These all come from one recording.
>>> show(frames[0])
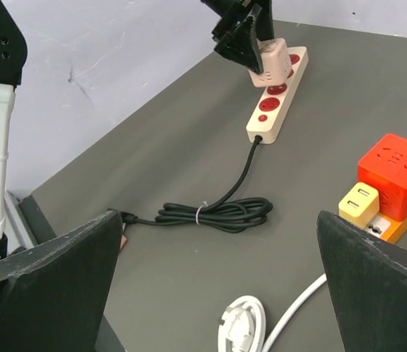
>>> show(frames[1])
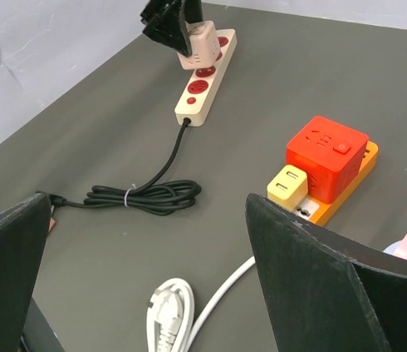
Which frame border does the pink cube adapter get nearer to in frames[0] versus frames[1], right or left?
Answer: Right.
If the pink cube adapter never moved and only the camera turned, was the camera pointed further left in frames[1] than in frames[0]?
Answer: No.
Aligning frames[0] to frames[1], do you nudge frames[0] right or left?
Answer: Left.
